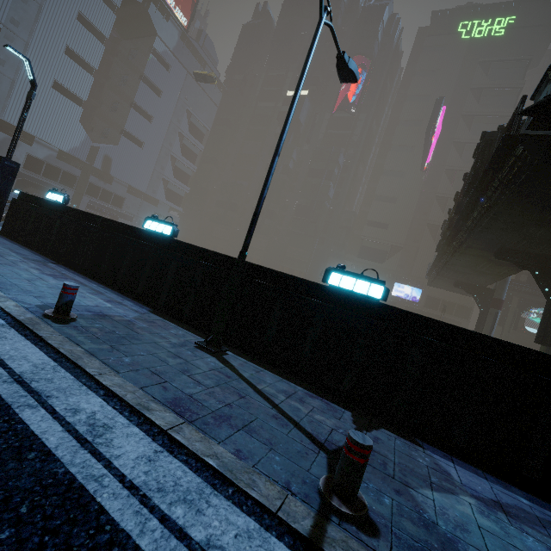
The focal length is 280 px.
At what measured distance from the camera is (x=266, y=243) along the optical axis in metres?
70.9

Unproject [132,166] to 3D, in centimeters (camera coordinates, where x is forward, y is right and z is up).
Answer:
(5947, -3094, 2351)

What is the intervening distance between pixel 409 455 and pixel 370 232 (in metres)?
61.8

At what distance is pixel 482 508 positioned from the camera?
319 centimetres

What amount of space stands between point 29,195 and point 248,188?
68.2m

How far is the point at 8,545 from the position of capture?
1.42m

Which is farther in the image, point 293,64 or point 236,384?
point 293,64

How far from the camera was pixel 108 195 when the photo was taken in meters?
57.2

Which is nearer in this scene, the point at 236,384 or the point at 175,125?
the point at 236,384

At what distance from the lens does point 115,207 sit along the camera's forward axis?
193ft

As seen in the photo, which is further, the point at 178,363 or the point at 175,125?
the point at 175,125

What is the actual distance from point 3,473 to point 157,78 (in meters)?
75.5

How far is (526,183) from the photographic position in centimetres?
1012

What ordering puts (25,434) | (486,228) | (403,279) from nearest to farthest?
(25,434), (486,228), (403,279)

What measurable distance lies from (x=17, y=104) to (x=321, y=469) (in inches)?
2450

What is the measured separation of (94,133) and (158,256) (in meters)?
70.5

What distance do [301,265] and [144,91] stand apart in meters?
49.9

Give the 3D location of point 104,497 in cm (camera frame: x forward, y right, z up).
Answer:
(185, -115, -149)

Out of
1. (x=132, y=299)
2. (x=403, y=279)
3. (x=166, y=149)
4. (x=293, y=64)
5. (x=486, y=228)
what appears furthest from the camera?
(x=293, y=64)

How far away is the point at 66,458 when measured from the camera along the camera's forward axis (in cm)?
204

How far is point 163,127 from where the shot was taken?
63.2m

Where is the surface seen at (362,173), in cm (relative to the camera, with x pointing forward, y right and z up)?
(7375, 2316, 2731)

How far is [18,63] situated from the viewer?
40719mm
